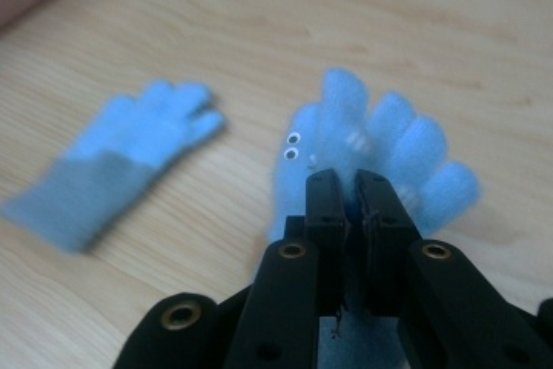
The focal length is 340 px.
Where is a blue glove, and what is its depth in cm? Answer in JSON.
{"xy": [145, 128], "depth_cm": 21.0}
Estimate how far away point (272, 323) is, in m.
0.052
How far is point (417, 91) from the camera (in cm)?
22.9
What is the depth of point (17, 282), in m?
0.179
